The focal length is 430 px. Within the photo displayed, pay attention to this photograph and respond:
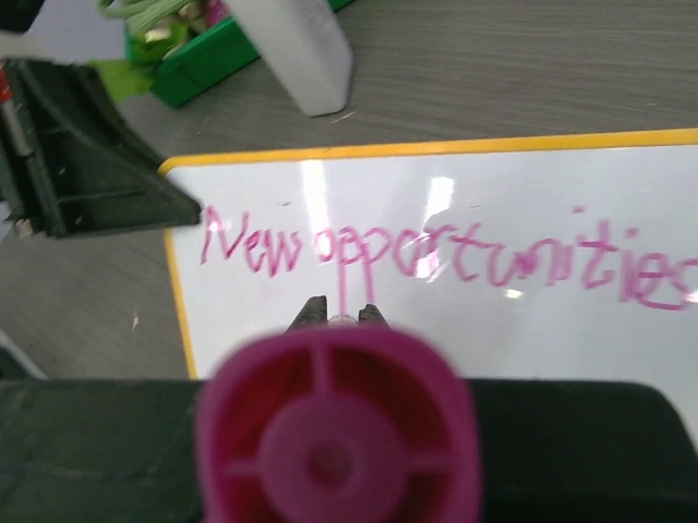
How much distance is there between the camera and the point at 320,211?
224 mm

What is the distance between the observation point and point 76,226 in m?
0.257

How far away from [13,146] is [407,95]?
303 mm

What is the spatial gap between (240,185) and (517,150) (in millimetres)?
147

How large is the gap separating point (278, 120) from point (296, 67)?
0.300 feet

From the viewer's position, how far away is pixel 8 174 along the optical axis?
23.3 centimetres

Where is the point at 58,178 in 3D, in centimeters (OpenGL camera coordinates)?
(-16.9, 4.8, -24.5)

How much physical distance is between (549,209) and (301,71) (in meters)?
0.274

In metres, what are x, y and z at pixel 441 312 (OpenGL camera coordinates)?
(0.044, -0.025, -0.209)

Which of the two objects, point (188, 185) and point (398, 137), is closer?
point (188, 185)

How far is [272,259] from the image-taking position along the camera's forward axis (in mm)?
246

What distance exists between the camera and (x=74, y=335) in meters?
0.455

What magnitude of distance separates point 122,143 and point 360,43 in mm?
286

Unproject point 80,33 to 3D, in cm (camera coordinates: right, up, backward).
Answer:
(-38.7, 32.6, -60.5)

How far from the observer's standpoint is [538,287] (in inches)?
7.33

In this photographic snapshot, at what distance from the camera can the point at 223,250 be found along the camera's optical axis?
0.856 ft

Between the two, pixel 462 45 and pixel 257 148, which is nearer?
pixel 462 45

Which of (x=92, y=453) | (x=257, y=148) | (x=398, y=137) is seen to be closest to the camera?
(x=92, y=453)

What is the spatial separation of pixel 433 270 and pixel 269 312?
10.5cm

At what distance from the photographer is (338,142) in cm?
40.9

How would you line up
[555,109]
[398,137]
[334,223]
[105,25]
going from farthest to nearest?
[105,25]
[398,137]
[555,109]
[334,223]

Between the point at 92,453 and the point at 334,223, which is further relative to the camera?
the point at 334,223

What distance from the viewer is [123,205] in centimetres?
25.6
